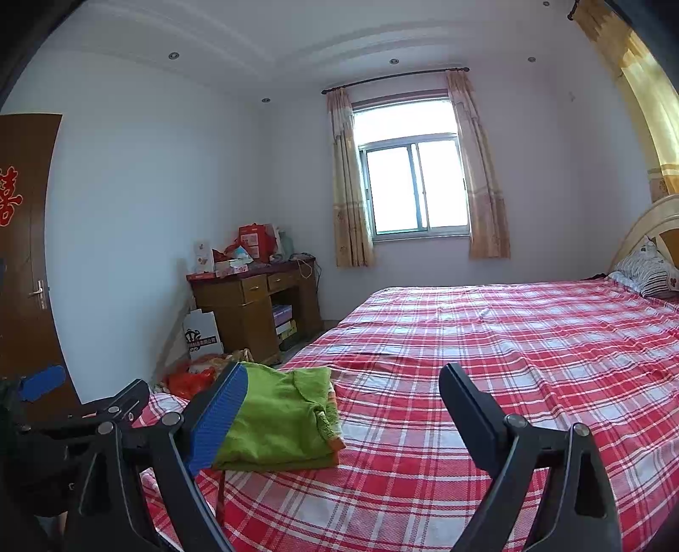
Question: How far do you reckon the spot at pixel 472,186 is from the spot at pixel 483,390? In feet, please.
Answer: roughly 6.8 ft

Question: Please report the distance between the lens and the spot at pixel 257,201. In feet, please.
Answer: roughly 8.6 ft

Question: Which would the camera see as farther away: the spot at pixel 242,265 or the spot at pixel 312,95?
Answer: the spot at pixel 312,95

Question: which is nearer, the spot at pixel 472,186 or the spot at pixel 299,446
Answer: the spot at pixel 299,446

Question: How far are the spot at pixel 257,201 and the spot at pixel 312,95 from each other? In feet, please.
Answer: roughly 4.6 ft

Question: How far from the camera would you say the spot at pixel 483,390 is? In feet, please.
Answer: roughly 1.4 ft

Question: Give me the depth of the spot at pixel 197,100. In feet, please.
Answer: roughly 5.6 ft

